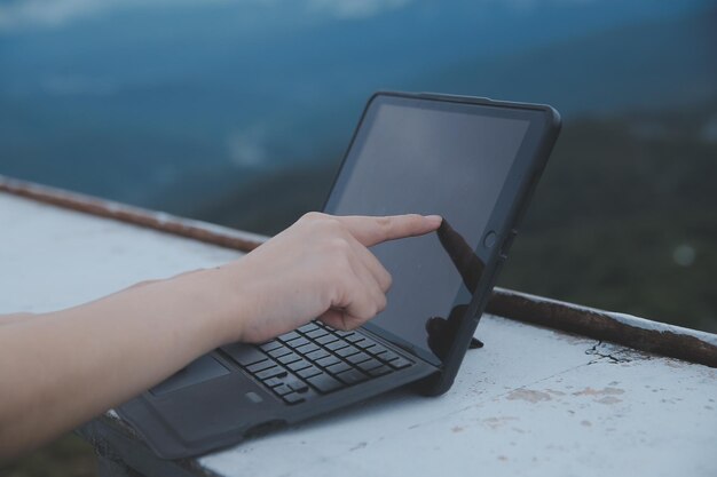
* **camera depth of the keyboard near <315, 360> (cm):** 75
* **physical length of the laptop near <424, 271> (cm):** 31
